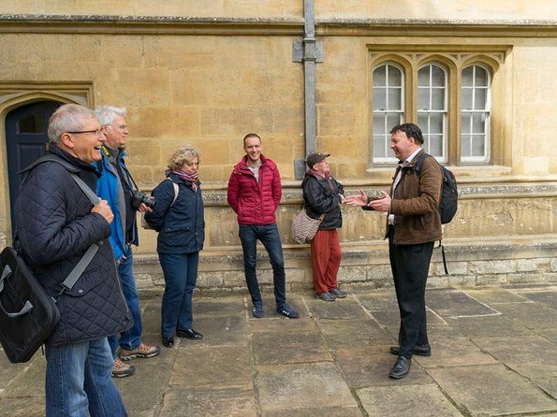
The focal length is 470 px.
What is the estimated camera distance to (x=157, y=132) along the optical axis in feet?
20.2

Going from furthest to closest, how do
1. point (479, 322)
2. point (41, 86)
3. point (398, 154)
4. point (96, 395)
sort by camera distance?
1. point (41, 86)
2. point (479, 322)
3. point (398, 154)
4. point (96, 395)

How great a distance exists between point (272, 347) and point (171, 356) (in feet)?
3.05

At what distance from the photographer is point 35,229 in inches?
85.1

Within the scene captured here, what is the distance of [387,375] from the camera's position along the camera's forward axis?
378cm

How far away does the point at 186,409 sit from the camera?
10.7ft

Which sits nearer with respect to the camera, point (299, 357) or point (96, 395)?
point (96, 395)

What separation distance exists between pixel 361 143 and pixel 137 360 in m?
4.09

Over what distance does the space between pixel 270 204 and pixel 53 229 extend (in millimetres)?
3312

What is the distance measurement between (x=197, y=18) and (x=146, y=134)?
1.63 meters

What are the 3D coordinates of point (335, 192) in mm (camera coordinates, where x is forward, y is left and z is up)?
(5953, -725, 208)

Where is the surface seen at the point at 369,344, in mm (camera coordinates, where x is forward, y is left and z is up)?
(4458, -863, -1296)

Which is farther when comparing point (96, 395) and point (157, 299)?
point (157, 299)

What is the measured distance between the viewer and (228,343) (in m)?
4.52

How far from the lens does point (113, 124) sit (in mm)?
3720

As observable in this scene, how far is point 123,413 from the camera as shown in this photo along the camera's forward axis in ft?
8.80

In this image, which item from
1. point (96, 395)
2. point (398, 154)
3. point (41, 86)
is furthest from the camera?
point (41, 86)

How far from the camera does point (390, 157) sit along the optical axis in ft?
22.8

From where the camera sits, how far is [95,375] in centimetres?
259

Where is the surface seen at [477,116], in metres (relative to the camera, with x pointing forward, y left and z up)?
(7.07, -3.00, 1.39)

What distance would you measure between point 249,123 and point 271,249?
1.87 m

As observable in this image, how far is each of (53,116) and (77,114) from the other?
4.9 inches

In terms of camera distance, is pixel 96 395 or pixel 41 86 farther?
pixel 41 86
